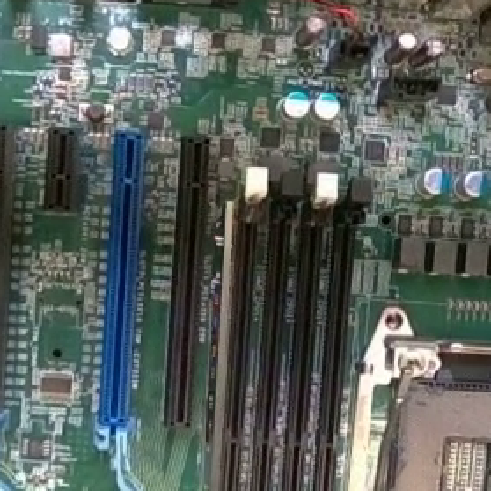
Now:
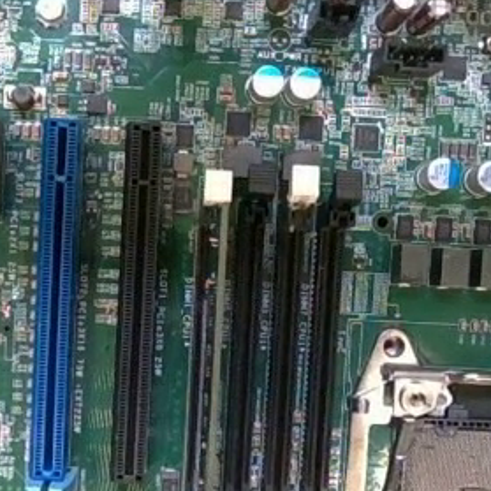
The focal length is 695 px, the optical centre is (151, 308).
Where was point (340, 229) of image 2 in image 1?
[352, 225]
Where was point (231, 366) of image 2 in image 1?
[261, 336]
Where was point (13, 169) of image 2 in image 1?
[86, 172]
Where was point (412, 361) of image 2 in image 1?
[409, 333]
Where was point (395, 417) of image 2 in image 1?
[394, 379]
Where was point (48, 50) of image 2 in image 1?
[116, 74]
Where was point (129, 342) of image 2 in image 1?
[180, 315]
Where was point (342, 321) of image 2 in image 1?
[352, 300]
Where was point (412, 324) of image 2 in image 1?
[409, 303]
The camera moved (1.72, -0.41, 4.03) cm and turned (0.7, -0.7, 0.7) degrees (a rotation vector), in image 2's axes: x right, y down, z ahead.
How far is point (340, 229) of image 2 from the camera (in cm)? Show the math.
Same point in image 1: (352, 225)
Lens distortion: small
Corrected for the turn = (352, 225) rotated by (-0.7, 0.7, -0.7) degrees = (360, 231)
Parallax in x = 360 - 340 = 20 px
Pixels from centre = 360 - 151 = 209 px
Depth = (focal length * move right - pixels from centre * move ahead) / parallax = (695 * 1.72 - 209 * 4.03) / 20 = (1195.4 - 842.27) / 20 = 353.13 / 20 = 17.7 cm
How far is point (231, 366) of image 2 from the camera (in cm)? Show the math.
Same point in image 1: (261, 336)
Lens distortion: small
Corrected for the turn = (261, 336) rotated by (-0.7, 0.7, -0.7) degrees = (270, 343)
Parallax in x = 270 - 231 = 39 px
Pixels from centre = 270 - 151 = 119 px
Depth = (focal length * move right - pixels from centre * move ahead) / parallax = (695 * 1.72 - 119 * 4.03) / 39 = (1195.4 - 479.57) / 39 = 715.83 / 39 = 18.4 cm
